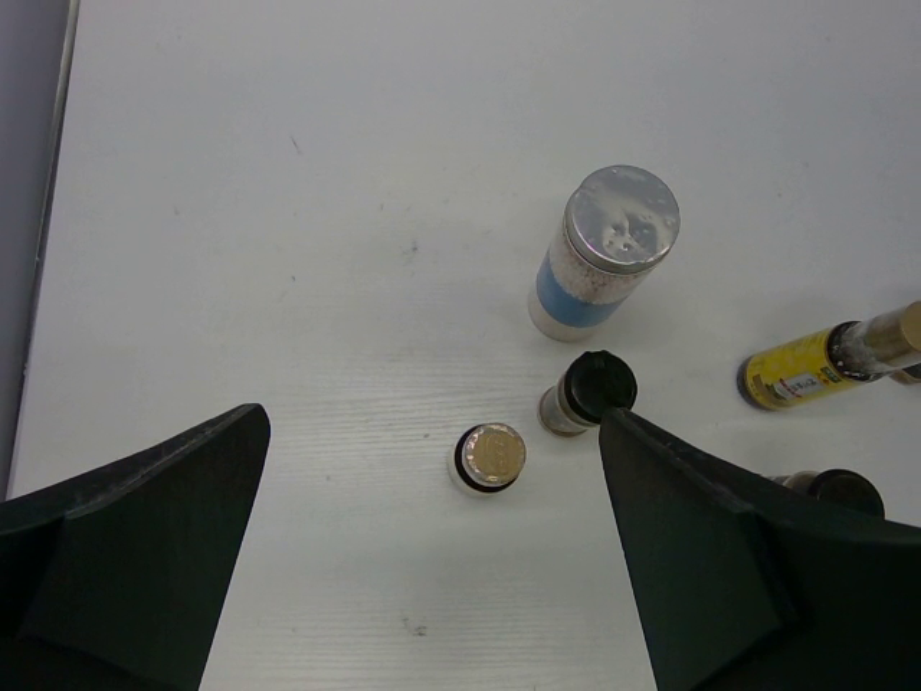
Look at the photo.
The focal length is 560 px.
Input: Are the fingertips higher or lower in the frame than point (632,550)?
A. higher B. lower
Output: A
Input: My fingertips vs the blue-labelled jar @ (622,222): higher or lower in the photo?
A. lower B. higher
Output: A
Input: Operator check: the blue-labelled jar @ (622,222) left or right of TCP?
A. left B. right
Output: B
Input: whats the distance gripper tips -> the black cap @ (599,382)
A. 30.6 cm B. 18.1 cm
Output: B
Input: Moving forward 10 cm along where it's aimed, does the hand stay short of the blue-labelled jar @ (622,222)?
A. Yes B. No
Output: A
